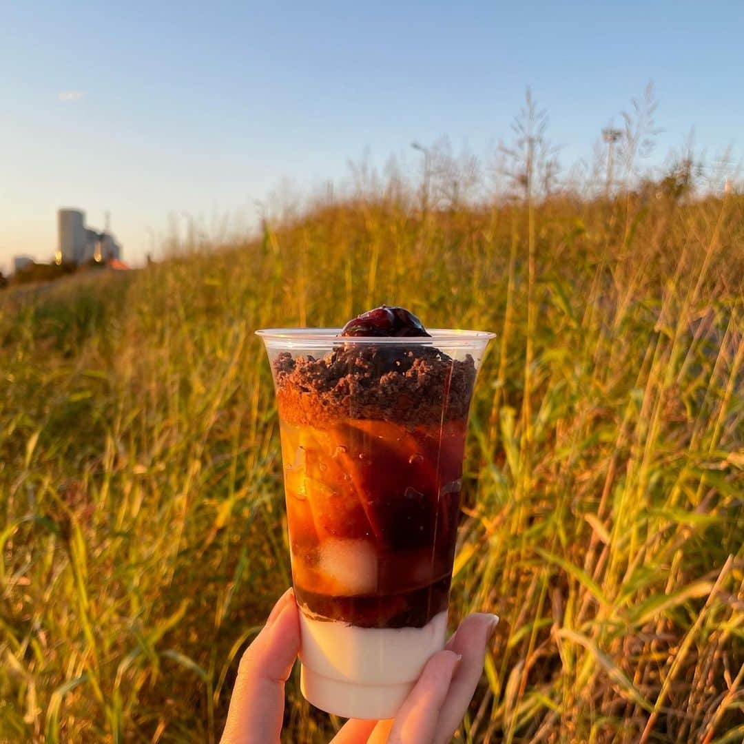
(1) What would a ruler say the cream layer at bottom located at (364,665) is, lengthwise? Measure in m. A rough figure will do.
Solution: 0.05 m
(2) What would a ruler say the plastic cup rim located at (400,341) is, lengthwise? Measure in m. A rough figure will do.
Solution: 0.09 m
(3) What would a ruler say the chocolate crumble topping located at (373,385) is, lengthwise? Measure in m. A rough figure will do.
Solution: 0.07 m
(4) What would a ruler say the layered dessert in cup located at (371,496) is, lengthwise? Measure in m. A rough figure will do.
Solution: 0.15 m
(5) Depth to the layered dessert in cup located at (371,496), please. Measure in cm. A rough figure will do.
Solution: 33 cm
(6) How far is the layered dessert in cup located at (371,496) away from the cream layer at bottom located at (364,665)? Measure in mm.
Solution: 63 mm
